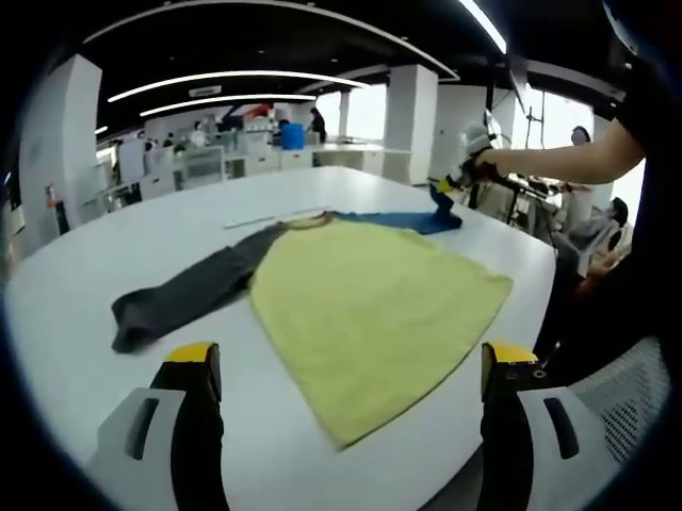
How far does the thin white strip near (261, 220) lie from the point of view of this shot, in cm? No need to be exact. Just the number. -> 52
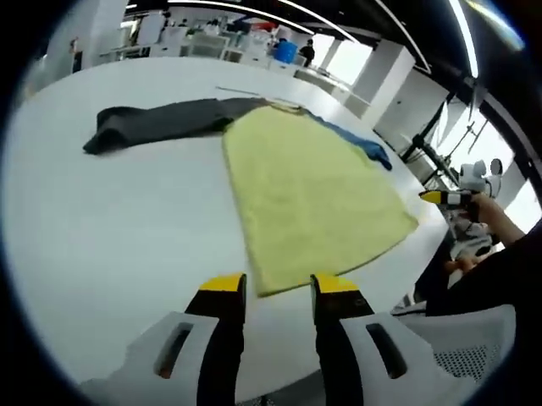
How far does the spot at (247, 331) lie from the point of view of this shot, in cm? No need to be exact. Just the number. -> 11
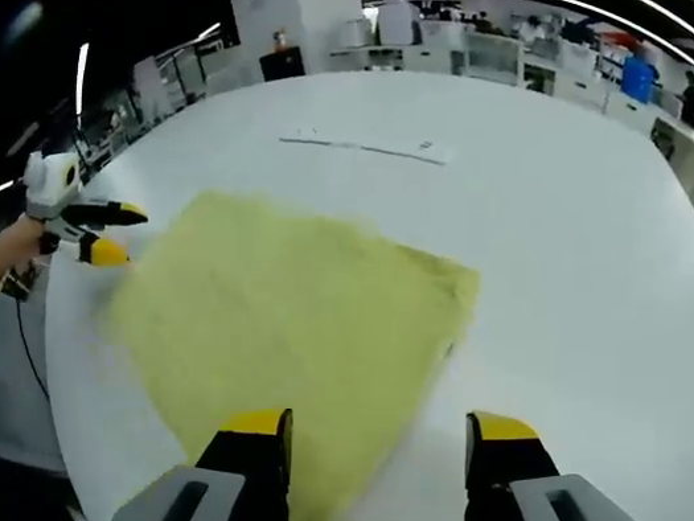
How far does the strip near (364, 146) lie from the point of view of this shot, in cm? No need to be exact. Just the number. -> 36
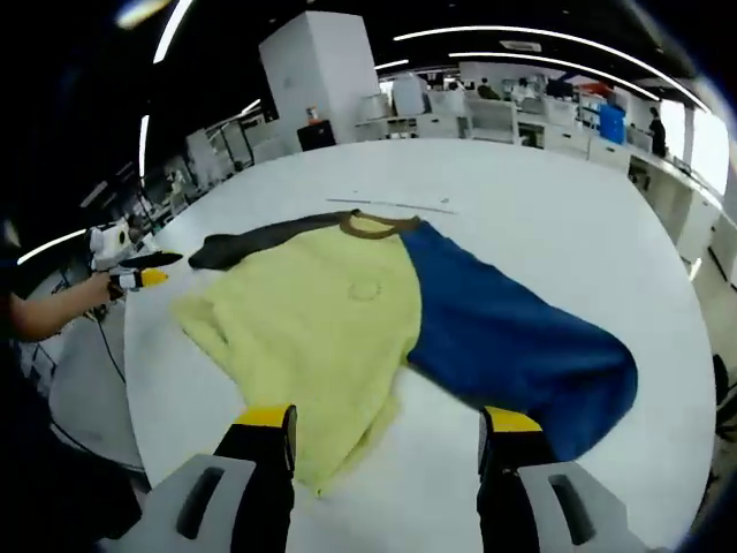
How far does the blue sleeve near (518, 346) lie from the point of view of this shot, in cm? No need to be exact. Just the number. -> 18
